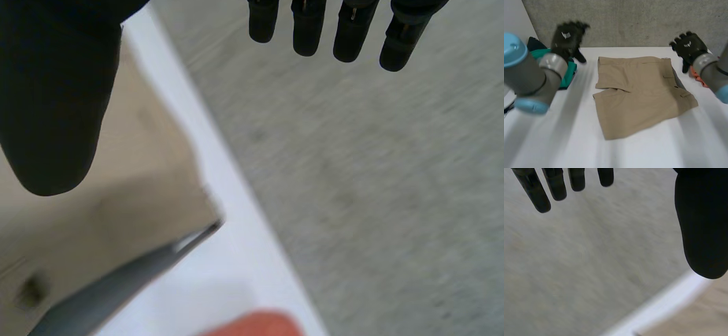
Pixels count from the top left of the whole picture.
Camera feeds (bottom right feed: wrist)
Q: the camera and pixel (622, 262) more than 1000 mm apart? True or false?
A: false
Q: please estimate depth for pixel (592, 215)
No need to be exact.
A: ~62 cm
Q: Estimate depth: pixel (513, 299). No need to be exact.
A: ~53 cm
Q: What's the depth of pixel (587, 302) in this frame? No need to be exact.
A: ~60 cm
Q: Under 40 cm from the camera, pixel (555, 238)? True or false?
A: false
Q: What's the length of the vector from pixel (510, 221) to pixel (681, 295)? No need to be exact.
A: ~58 cm
